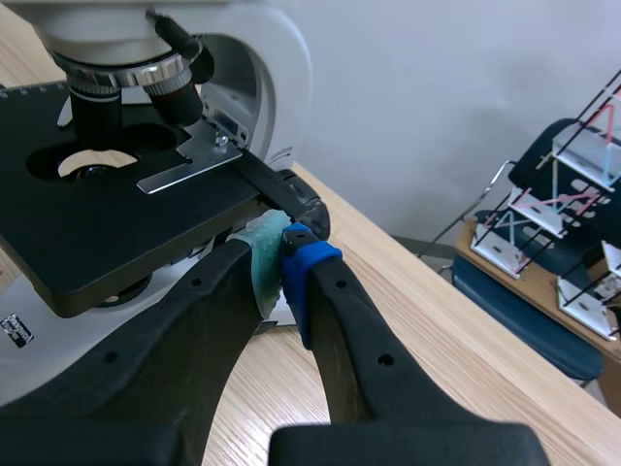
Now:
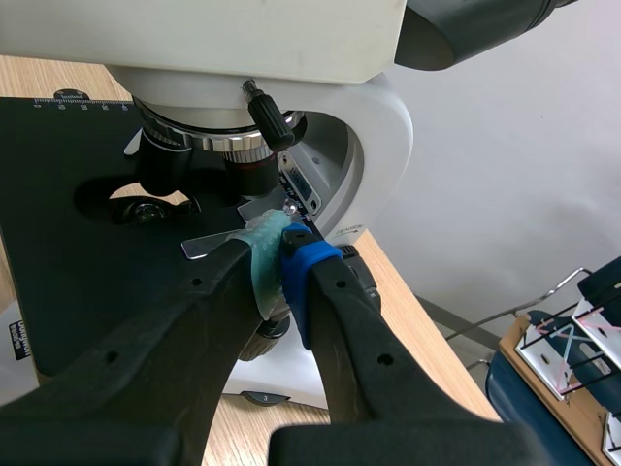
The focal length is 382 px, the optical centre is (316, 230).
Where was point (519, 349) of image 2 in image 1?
[473, 246]
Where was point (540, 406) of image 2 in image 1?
[502, 289]
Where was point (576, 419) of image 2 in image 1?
[533, 290]
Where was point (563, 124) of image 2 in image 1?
[458, 34]
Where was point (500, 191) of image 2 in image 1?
[421, 112]
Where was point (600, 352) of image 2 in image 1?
[539, 229]
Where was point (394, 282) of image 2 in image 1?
[343, 208]
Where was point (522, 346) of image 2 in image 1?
[475, 243]
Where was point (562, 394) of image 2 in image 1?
[517, 273]
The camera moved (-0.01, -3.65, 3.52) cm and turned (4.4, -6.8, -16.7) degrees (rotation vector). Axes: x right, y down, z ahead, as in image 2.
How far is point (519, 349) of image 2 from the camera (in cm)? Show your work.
Match in image 1: (473, 246)
Lens distortion: small
Corrected for the turn = (473, 246) rotated by (-4.4, 6.8, 16.7) degrees = (514, 331)
Shift in y = 331 − 349 = -18 px
Pixels from centre = 331 − 230 = 101 px
Depth = (focal length × move down − pixels from centre × move ahead) / shift = (382 × (-3.65) − 101 × 3.52) / (-18) = (-1394.3 − 355.52) / (-18) = -1749.82 / (-18) = 97.2 cm
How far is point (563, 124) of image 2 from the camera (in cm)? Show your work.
Match in image 1: (458, 34)
Lens distortion: small
Corrected for the turn = (458, 34) rotated by (-4.4, 6.8, 16.7) degrees = (555, 115)
Shift in y = 115 − 124 = -9 px, too small to triangulate
Depth ≈ 95.3 cm
